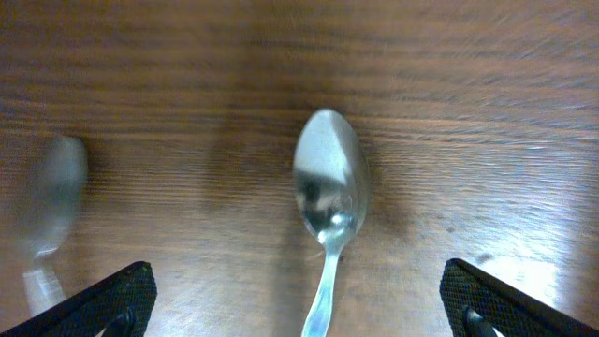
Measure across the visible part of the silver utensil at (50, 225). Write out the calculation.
Physical span ~ 2.4 cm
Edge pixels: (16, 219), (69, 229)
Span in the image = sqrt((69 - 16)**2 + (229 - 219)**2) = 54 px
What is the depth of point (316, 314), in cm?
12.0
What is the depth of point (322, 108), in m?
0.104
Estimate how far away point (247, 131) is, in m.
0.109
